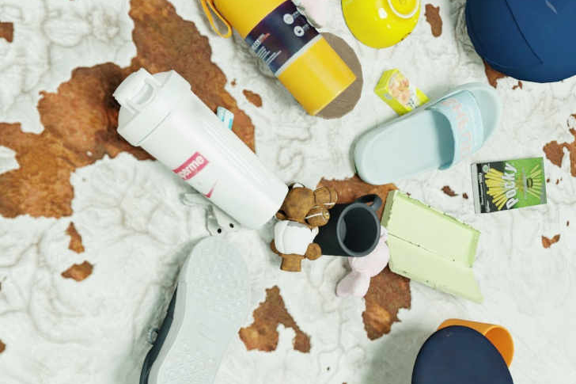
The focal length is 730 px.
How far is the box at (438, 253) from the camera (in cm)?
108.6
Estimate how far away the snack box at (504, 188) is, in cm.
119.7
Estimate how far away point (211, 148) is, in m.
0.790
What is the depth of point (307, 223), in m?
0.900
